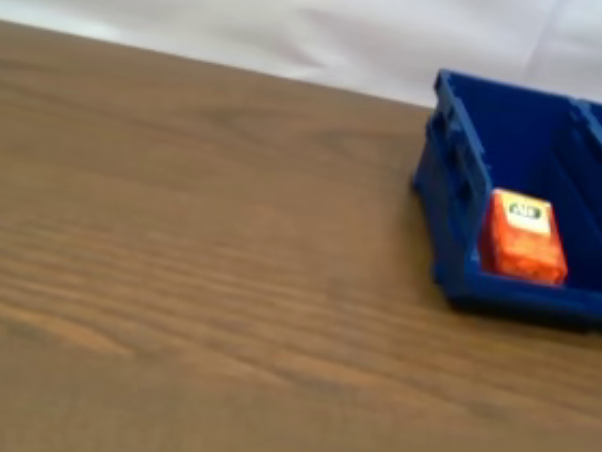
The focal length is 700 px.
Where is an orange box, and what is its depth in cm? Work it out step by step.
Pixel: (521, 239)
Edges: (485, 227), (562, 247)
Size in the image = sqrt((562 - 485)^2 + (247 - 227)^2) = 80 px
Real size: about 4.3 cm
Depth = focal length * real size / size in the image = 700 * 4.3 / 80 = 37.6 cm
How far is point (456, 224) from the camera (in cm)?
39.2
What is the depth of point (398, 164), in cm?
52.4
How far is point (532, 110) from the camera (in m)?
0.477
